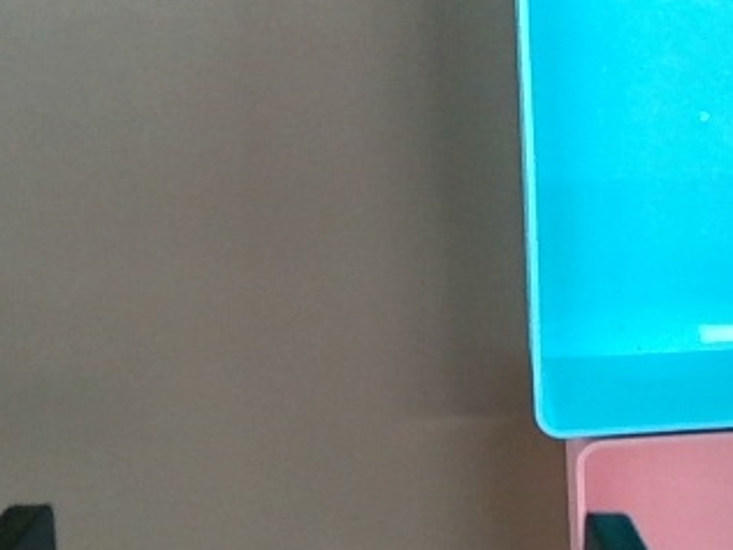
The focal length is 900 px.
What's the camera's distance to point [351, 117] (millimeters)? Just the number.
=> 560
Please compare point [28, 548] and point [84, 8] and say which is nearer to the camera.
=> point [28, 548]
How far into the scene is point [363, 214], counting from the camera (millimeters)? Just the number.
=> 574
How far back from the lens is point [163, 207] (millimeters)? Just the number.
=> 580
